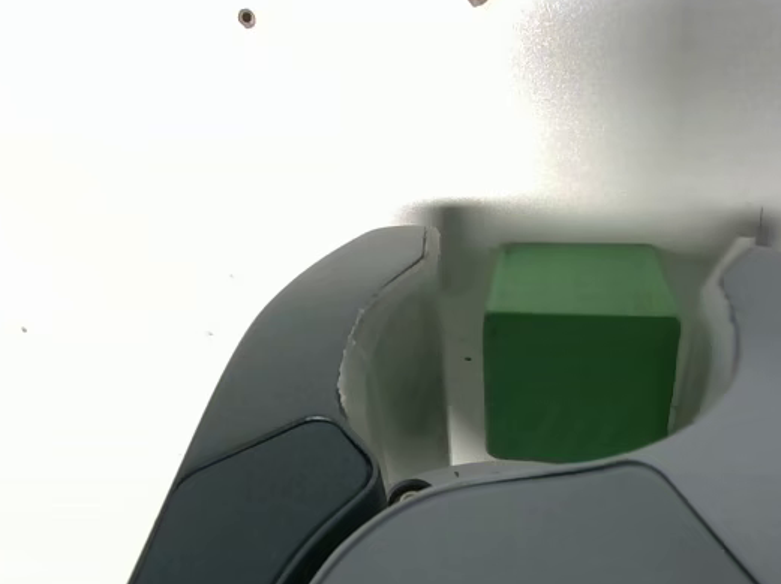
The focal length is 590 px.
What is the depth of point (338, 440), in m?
0.072
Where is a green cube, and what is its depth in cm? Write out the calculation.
Position in the image: (580, 322)
Opposite edges: (483, 353), (676, 353)
Apparent size = 676 − 483 = 193 px
True size ≈ 3.9 cm
Depth = focal length × true size ÷ apparent size = 590 × 3.9 ÷ 193 = 11.9 cm
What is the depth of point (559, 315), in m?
0.117
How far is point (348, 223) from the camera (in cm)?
16.3
